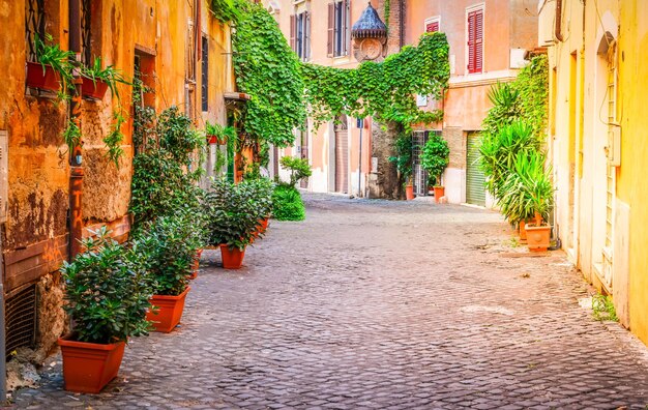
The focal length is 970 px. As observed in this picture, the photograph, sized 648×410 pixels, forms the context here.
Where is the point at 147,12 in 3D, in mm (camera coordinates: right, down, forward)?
(-2112, -2298, 11586)

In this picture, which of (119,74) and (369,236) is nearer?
(119,74)

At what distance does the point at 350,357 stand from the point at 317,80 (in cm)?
2467

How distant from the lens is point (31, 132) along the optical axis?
7254 mm

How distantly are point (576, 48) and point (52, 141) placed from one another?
29.2ft

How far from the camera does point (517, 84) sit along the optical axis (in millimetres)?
24438

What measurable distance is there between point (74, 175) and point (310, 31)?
108ft

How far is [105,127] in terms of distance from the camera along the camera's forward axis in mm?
9562

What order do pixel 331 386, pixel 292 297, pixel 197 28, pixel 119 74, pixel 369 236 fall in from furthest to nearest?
1. pixel 369 236
2. pixel 197 28
3. pixel 292 297
4. pixel 119 74
5. pixel 331 386

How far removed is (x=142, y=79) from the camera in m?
12.2

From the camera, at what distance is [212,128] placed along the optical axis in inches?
675

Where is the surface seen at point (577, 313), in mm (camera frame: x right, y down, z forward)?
(2663, 1138, 10188)

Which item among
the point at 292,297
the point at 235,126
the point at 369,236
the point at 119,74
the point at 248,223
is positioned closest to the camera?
the point at 119,74

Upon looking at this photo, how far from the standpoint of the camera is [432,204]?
30.0 meters

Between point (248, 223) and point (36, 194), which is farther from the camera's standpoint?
point (248, 223)

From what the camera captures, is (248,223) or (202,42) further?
(202,42)

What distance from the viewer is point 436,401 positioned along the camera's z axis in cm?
663

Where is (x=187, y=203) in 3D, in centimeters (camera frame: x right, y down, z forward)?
(-174, -2, 1240)

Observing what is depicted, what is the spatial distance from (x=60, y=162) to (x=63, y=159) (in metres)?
0.08

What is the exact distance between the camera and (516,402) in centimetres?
656

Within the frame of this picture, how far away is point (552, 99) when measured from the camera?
18344 mm

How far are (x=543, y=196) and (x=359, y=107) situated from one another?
54.1ft

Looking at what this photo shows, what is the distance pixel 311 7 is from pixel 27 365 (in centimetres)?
3427
